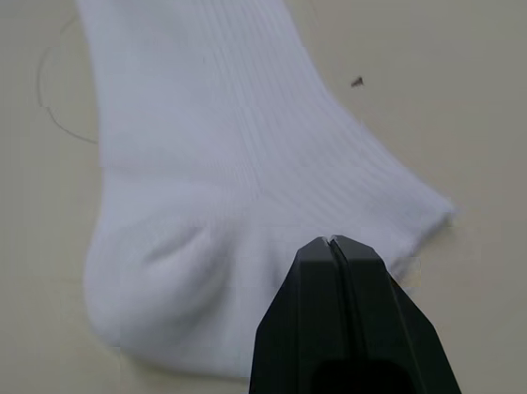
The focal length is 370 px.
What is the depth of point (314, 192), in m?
0.110
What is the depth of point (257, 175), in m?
0.110
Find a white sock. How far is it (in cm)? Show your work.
Location: (235, 160)
Edges: (103, 183), (408, 172)
Size in the image = √((408 - 103)² + (183 - 172)²) = 305 px
Physical size ≈ 9.1 cm
Distance = focal length · physical size / size in the image = 370 · 9.1 / 305 = 11.0 cm
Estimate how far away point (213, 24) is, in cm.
13.5
